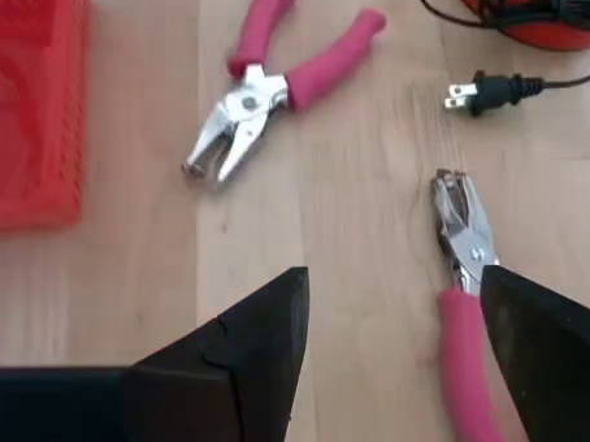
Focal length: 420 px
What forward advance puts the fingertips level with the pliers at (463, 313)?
0.062 m
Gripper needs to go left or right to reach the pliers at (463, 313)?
right
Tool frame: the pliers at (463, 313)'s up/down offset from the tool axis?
0.053 m down
